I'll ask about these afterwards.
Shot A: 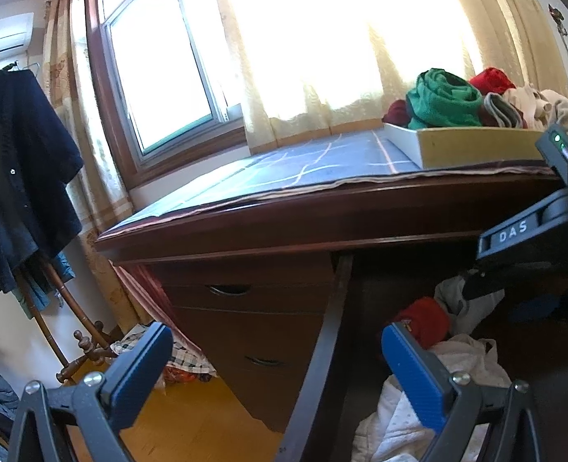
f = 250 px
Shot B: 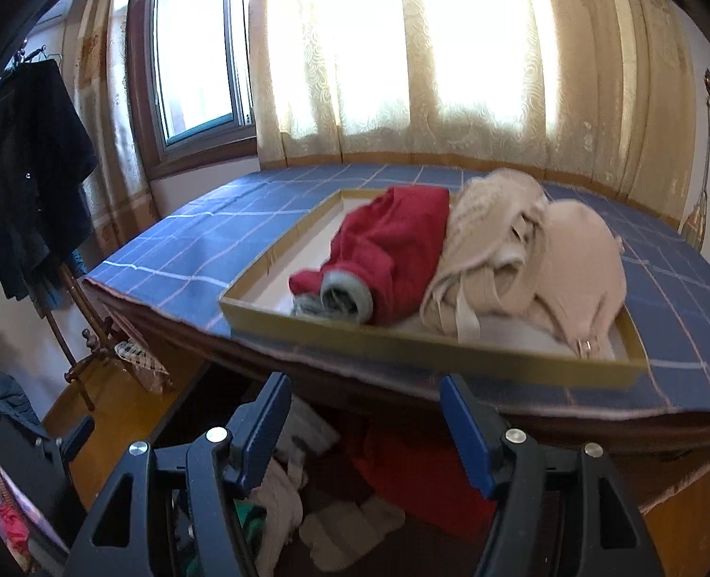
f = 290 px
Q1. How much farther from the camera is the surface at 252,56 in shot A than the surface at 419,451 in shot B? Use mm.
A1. 420 mm

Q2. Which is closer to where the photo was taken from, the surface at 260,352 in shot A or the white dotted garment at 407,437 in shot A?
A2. the white dotted garment at 407,437 in shot A

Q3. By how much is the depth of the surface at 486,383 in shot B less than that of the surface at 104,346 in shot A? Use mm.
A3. 680 mm

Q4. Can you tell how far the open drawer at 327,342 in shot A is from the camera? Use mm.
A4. about 143 mm

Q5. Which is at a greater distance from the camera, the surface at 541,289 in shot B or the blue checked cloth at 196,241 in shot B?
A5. the blue checked cloth at 196,241 in shot B

